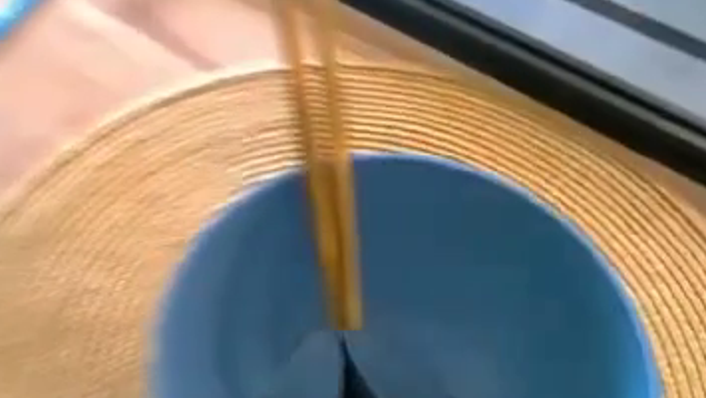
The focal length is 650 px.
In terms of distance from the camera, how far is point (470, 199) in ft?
0.751

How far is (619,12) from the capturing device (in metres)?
0.403

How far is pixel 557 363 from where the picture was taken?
0.219 m

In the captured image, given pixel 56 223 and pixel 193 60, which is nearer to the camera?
pixel 56 223

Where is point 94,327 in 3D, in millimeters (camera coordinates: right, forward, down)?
(-109, 259, 54)

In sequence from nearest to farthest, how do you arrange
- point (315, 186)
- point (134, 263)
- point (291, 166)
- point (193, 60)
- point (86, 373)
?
point (315, 186) < point (86, 373) < point (134, 263) < point (291, 166) < point (193, 60)

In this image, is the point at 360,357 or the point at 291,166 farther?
the point at 291,166

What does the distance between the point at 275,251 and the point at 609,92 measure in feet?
0.698

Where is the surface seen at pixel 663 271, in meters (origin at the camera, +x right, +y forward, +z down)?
(0.137, 0.301, 0.033)

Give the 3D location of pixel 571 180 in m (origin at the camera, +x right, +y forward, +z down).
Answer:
(0.105, 0.328, -0.008)

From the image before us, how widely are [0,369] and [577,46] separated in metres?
0.335

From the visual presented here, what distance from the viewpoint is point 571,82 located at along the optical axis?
350 millimetres

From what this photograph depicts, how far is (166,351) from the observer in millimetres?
186

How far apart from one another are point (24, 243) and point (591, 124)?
0.286 meters

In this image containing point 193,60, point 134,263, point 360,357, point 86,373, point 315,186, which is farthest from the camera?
point 193,60

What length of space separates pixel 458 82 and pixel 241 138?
0.400 ft

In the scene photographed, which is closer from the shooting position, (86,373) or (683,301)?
(86,373)

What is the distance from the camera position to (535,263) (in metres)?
0.223

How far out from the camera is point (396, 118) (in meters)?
0.341

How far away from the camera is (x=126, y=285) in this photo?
27.1cm

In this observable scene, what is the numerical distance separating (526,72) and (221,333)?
231mm

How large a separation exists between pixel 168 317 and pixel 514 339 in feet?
0.394

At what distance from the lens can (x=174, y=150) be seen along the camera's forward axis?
1.040ft
